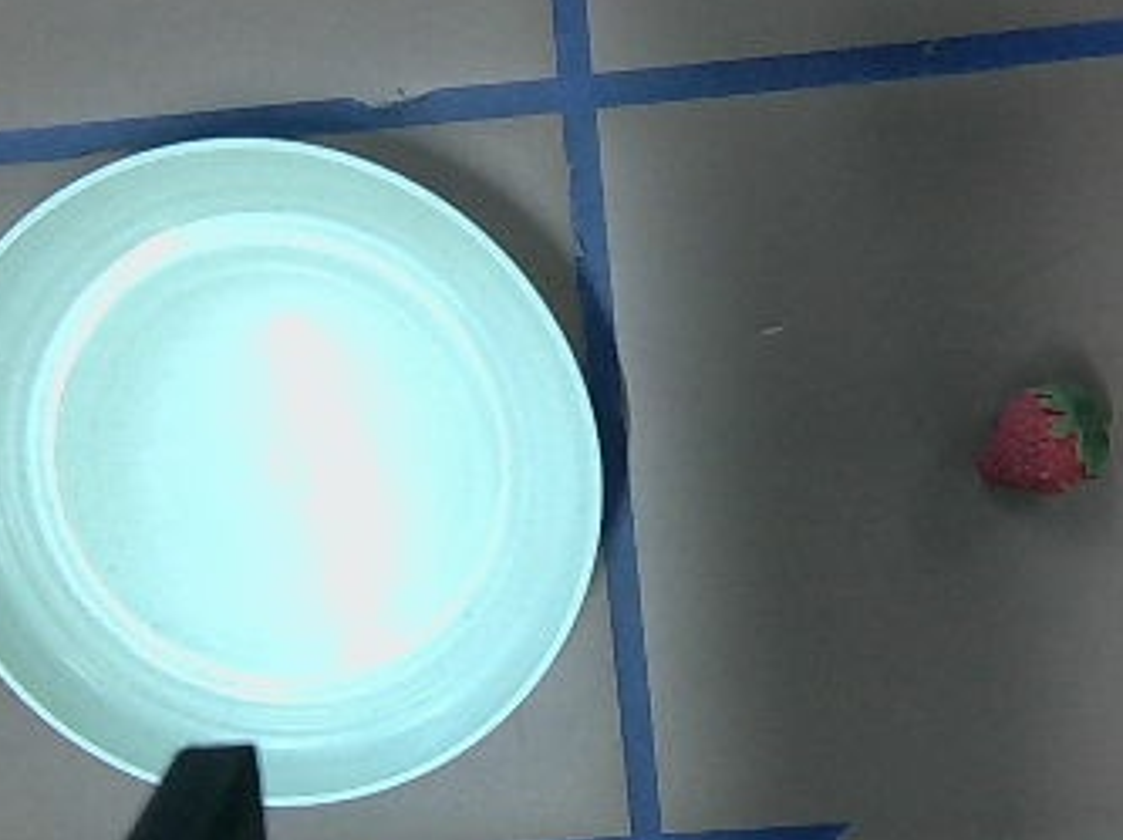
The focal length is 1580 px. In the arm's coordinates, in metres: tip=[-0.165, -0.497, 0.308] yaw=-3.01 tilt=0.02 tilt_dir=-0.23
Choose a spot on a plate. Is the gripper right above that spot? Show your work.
Plate: at (261, 460)
Where the gripper would land: (704, 331)
Offset right in the picture ≈ -0.130 m
Offset up in the picture ≈ -0.036 m
Picture right, in the arm's axes = (cos(yaw), sin(yaw)) = (cos(-3.01), sin(-3.01)) = (-0.991, -0.131)
Picture up, in the arm's axes = (-sin(yaw), cos(yaw)) = (0.131, -0.991)
Move = offset right · picture right + offset up · picture up = -0.130 · (-0.991, -0.131) + (-0.036) · (0.131, -0.991) = (0.124, 0.053) m
Target = tip + move = (-0.165, -0.497) + (0.124, 0.053) = (-0.041, -0.444) m
Distance to move = √(0.124² + 0.053²) = 0.135 m
Lined up (within 0.02 m)? 0.135 ≥ 0.02, so no
